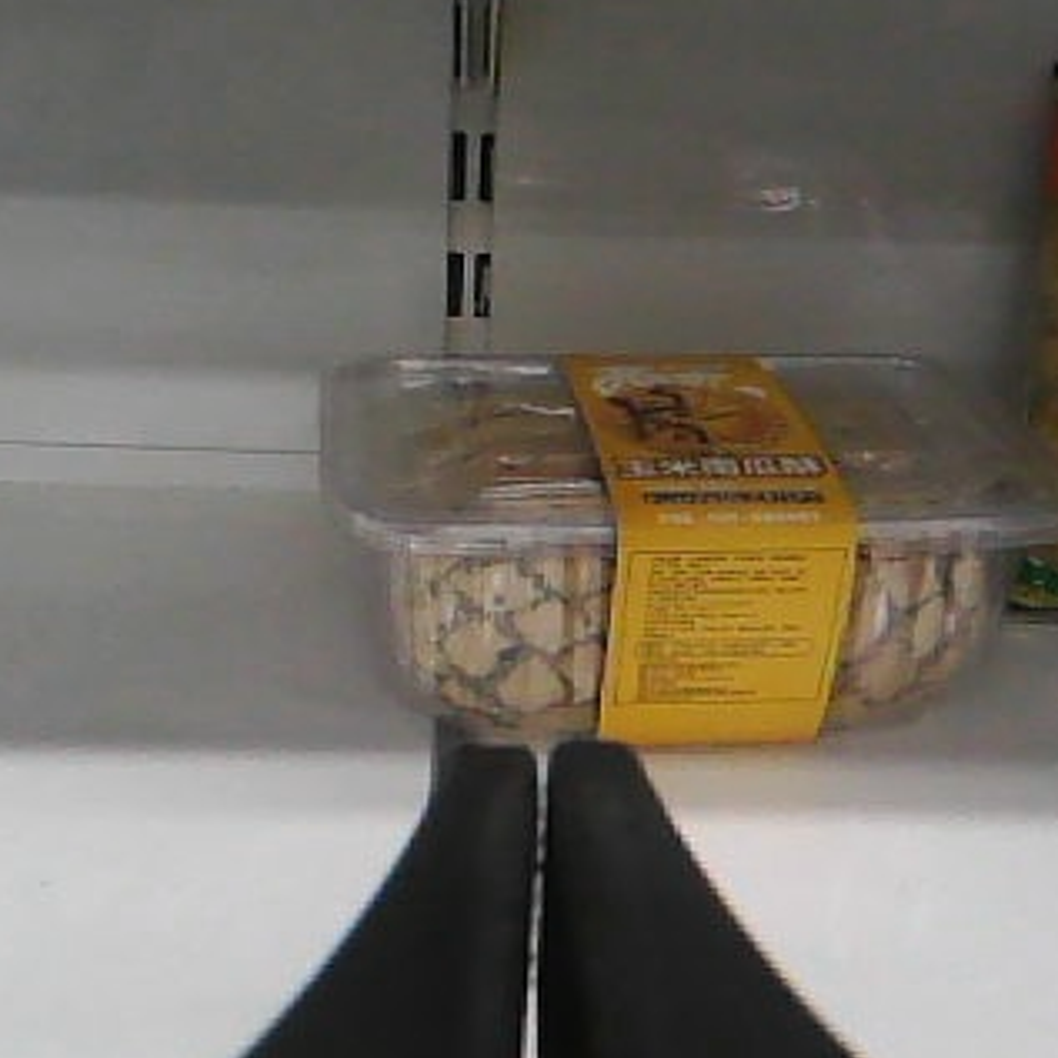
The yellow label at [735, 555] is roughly 7 cm across.
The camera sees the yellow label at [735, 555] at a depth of 48 cm.
